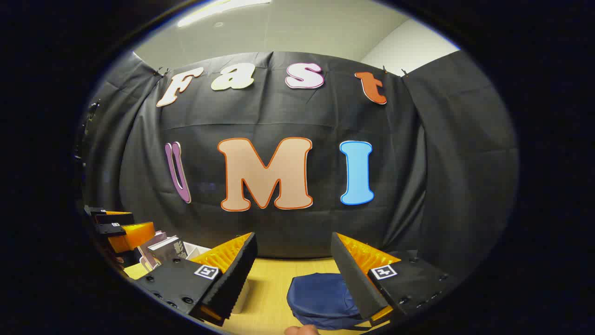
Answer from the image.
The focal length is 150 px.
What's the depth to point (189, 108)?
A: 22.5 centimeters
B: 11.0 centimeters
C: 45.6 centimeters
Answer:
C
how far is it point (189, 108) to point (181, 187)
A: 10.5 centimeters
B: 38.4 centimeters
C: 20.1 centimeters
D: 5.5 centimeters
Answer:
B
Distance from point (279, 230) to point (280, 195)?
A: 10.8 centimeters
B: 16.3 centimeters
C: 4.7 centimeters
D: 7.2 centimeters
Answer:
B
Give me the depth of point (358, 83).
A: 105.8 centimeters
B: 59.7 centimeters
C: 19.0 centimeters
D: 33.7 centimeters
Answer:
B
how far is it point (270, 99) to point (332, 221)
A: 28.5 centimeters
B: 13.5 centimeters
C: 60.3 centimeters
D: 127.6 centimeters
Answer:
C
